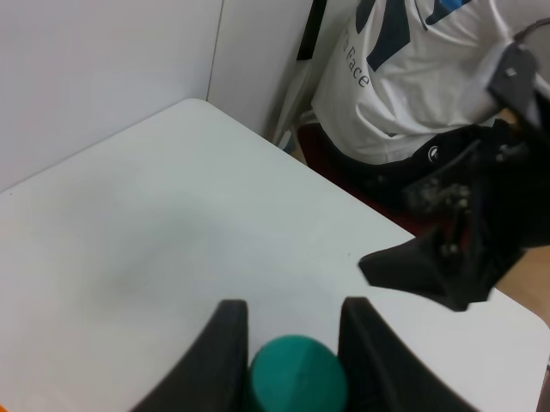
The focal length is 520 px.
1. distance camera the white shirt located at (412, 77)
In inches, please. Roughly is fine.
Roughly 30 inches.
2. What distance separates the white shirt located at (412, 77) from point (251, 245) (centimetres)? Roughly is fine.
Estimated: 39 centimetres.
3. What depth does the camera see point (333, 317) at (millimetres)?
Around 516 millimetres.
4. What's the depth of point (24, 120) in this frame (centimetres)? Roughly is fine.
Depth: 47 centimetres.
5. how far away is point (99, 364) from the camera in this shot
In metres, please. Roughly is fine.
That's 0.41 metres.
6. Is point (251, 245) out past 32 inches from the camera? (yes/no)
No.
